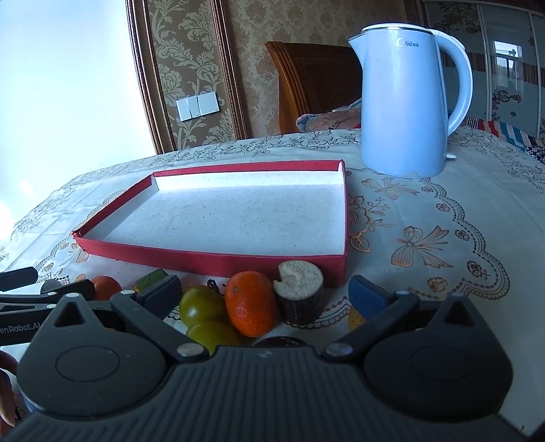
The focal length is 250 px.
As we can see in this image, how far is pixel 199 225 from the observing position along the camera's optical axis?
298 millimetres

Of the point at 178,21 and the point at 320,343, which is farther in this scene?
the point at 178,21

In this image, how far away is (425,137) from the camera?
0.994ft

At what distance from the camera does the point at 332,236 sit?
0.241 metres

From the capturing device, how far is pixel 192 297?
0.167m

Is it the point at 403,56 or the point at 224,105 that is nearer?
the point at 403,56

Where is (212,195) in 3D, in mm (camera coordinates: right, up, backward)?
(-76, 29, -364)

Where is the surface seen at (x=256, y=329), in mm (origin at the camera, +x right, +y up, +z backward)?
(-5, -71, -147)

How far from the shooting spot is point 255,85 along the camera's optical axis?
3.661 feet

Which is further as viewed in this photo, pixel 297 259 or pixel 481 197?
pixel 481 197

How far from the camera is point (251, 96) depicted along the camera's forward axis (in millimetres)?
1128

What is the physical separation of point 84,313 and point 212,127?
41.43 inches

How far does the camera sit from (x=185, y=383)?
4.3cm

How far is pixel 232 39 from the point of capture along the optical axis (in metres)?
0.955

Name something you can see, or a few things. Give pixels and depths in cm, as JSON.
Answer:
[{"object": "shallow red tray", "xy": [211, 262], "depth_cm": 20.5}, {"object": "green tomato", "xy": [201, 306], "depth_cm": 16.3}, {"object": "pale blue electric kettle", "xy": [405, 102], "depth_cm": 29.1}]

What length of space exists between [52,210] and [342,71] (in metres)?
1.540

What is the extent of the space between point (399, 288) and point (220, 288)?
5.77 inches

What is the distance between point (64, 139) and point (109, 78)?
0.959 feet
